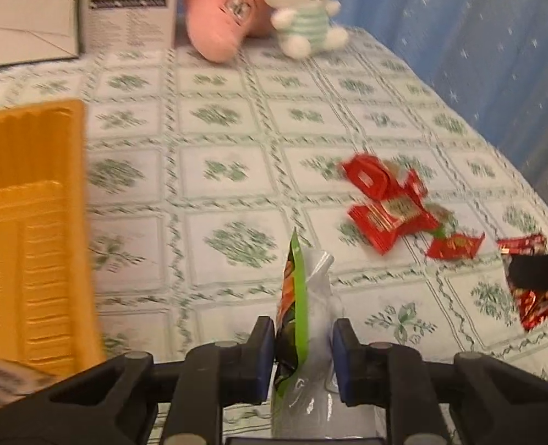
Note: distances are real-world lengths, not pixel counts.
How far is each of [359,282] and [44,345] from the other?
23.0 cm

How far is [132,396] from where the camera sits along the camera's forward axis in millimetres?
78

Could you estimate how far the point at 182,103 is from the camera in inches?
17.24

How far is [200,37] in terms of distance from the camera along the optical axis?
19.93 inches

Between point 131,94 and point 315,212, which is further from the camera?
point 131,94

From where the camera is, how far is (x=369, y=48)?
0.675 m

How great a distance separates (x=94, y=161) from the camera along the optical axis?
14.05 inches

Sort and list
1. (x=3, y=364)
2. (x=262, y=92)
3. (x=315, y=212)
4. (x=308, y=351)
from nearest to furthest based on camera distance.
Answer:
(x=308, y=351)
(x=3, y=364)
(x=315, y=212)
(x=262, y=92)

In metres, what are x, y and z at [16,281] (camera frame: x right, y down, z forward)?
(-0.188, 0.042, 0.255)

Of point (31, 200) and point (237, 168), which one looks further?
point (237, 168)

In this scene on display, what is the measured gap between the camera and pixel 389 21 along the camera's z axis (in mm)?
803

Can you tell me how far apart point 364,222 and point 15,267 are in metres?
0.280

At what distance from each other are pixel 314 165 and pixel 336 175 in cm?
2.4

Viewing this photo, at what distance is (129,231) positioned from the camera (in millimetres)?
308

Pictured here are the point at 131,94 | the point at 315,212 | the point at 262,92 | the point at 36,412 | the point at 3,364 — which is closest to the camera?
the point at 36,412

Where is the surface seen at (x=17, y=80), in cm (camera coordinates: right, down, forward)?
(-34.0, -18.5, 44.1)

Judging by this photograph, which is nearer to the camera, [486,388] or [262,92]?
[486,388]

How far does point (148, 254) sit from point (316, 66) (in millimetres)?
407

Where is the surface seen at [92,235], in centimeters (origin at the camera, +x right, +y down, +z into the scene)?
(-14.2, 0.9, 30.0)

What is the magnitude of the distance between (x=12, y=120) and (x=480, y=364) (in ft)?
1.173

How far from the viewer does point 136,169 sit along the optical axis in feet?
1.171

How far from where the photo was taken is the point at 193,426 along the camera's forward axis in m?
0.066

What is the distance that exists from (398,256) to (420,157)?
0.165 m
